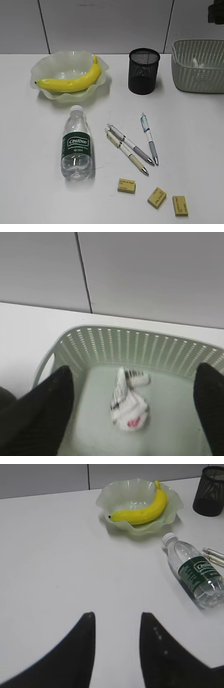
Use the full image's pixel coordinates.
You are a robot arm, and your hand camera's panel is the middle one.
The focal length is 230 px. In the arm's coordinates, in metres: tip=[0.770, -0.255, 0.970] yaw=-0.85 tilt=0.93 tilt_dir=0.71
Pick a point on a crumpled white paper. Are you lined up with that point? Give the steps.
Crumpled white paper: pixel (127, 403)
Going straight down, the gripper lands at: (132, 425)
Gap right in the image ~ -0.005 m
Gap up in the image ~ 0.024 m
Image right, in the arm's axes = (cos(yaw), sin(yaw)) = (cos(-0.85), sin(-0.85)) = (0.660, -0.751)
Image up, in the arm's axes = (-sin(yaw), cos(yaw)) = (0.751, 0.660)
Move = gap right * image right + gap up * image up = -0.005 * (0.660, -0.751) + 0.024 * (0.751, 0.660) = (0.015, 0.020) m
New position = tip + move = (0.770, -0.255) + (0.015, 0.020) = (0.785, -0.235) m
Distance to move = sqrt(0.015**2 + 0.020**2) = 0.025 m
Lined up (within 0.02 m)? 0.025 >= 0.02, so no
